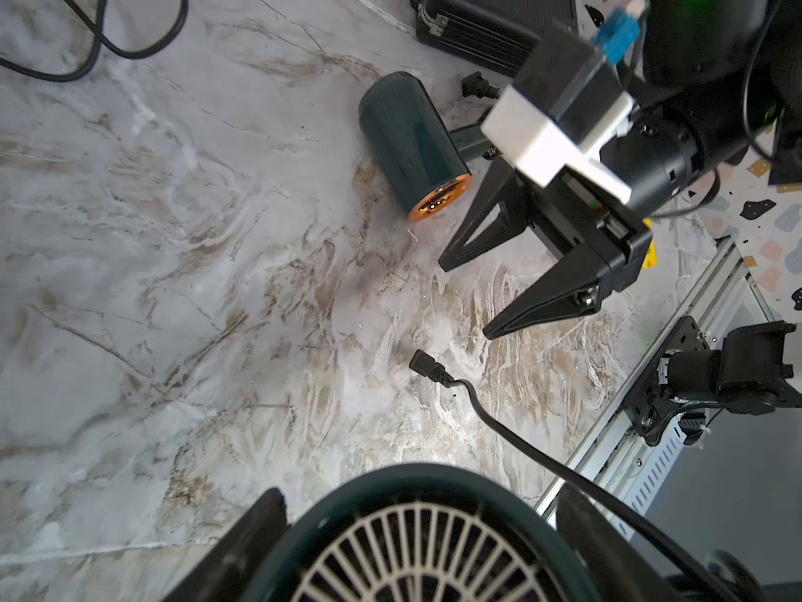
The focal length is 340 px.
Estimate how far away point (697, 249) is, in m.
0.580
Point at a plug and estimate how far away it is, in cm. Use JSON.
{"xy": [422, 364], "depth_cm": 33.7}
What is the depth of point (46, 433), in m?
0.232
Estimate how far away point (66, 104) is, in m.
0.264
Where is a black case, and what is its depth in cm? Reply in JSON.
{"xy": [492, 32], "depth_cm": 39.0}
